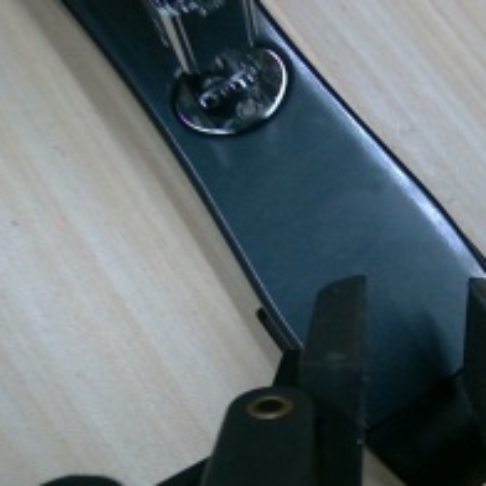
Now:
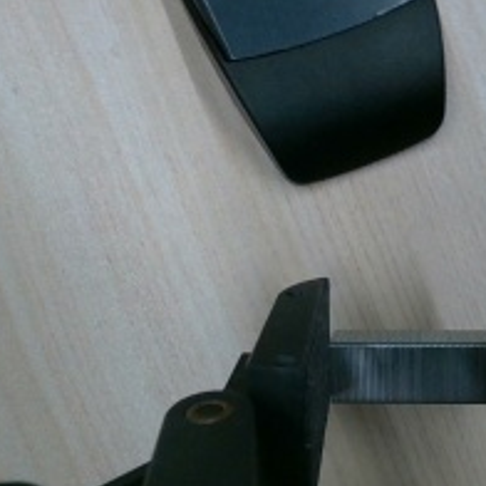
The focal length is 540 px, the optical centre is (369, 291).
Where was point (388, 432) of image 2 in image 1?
out of view
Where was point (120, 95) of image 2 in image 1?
hidden
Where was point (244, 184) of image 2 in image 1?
out of view
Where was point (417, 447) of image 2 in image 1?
out of view
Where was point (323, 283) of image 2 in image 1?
on the gripper
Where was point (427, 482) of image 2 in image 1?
out of view
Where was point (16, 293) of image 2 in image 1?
out of view
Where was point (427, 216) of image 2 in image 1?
out of view
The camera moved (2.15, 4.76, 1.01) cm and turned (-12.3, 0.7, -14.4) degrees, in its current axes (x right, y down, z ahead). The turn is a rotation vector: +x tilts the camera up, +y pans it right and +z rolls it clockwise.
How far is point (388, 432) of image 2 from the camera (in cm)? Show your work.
Match in image 1: out of view, so can't triangulate
Estimated depth: about 12.6 cm
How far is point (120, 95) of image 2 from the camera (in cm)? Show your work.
Match in image 1: hidden, so can't triangulate
Estimated depth: about 11.7 cm
